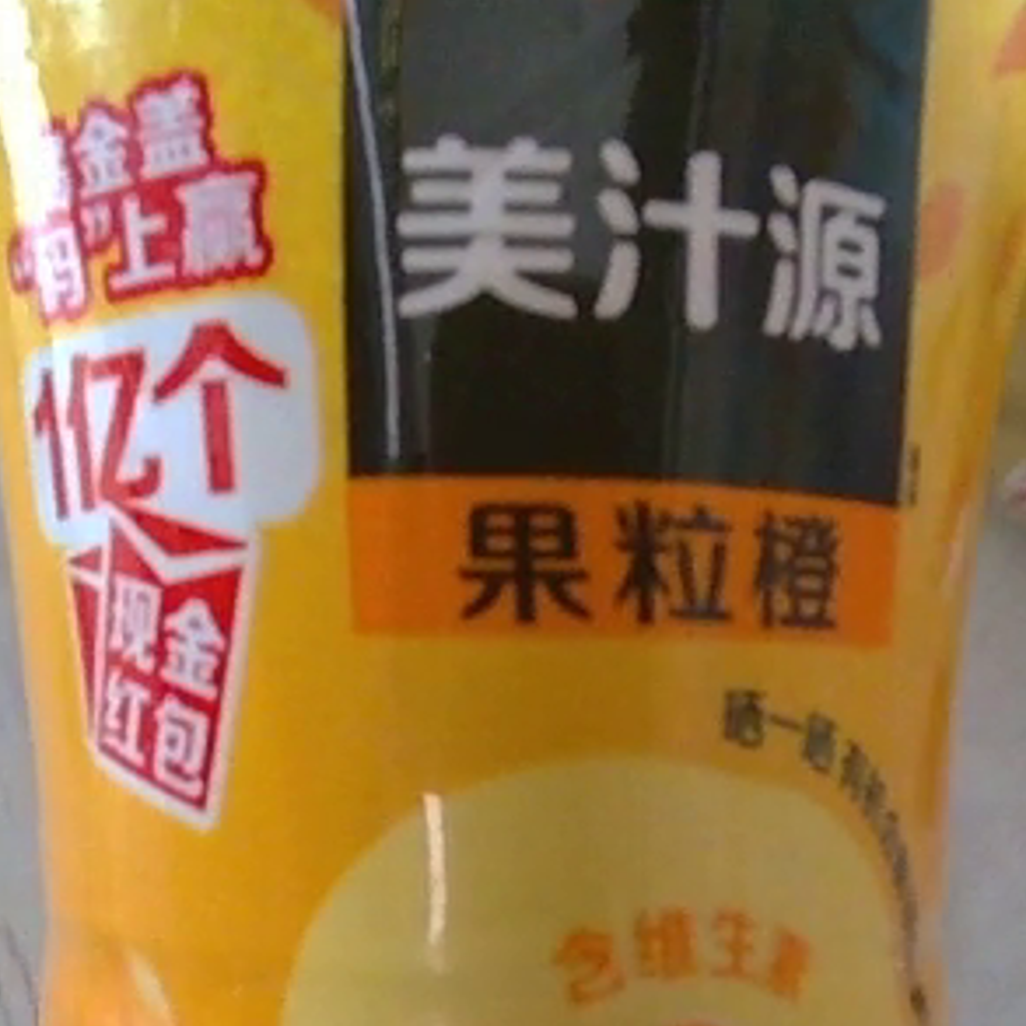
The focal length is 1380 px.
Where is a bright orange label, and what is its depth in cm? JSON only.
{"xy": [509, 691], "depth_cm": 5.5}
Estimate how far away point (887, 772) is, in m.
0.060
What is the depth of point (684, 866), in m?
0.056
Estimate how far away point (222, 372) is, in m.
0.056
